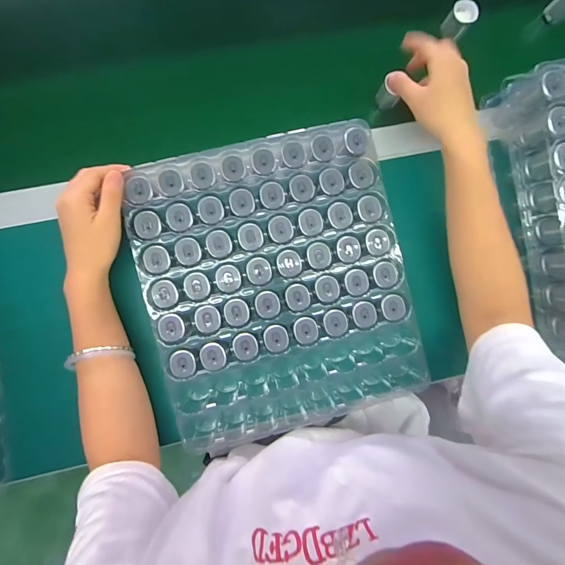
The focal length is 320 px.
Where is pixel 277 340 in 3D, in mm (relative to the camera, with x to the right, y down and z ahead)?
(-6, 66, 365)

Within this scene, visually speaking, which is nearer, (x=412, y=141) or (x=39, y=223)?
(x=412, y=141)

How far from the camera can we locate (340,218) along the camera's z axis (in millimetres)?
374

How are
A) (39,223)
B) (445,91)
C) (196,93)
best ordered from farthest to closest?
(196,93)
(39,223)
(445,91)

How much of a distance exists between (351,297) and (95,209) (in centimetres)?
29.4

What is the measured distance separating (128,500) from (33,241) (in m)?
0.373

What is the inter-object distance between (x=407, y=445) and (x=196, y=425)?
9.55 inches

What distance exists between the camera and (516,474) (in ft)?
0.714

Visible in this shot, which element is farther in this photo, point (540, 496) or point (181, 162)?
point (181, 162)

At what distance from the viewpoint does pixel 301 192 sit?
0.370 metres

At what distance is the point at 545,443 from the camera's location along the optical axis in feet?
0.714

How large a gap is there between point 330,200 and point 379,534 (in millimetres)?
307

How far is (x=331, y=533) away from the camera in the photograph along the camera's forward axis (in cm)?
23.9

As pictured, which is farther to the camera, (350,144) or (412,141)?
(412,141)

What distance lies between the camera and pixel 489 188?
0.334m

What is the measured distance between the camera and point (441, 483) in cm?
24.5

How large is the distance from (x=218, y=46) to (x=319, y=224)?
560 millimetres

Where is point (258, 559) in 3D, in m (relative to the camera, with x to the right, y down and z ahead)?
(-0.017, 0.192, 0.221)

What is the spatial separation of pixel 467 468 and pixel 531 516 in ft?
0.172

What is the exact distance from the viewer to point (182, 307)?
14.05 inches

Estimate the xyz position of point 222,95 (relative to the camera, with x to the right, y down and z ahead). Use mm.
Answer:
(-132, -411, 707)

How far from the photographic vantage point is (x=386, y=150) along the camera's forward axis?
1.406 ft

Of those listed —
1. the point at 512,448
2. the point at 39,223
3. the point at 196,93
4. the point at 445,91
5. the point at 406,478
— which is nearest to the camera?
the point at 512,448
